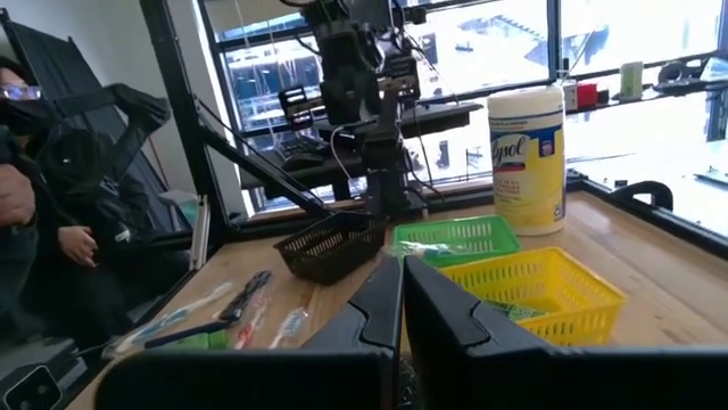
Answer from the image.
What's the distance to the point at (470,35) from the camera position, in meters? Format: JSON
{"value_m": 3.28}
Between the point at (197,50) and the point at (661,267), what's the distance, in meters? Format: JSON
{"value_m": 3.37}
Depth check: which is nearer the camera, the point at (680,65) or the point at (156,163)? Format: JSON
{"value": "point at (680,65)"}
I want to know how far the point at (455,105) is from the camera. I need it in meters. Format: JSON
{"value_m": 1.22}
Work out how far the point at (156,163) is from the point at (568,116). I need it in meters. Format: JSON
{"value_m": 3.09}
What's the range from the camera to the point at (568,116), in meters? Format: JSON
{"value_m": 2.14}
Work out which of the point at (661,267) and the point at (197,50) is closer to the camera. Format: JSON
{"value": "point at (661,267)"}
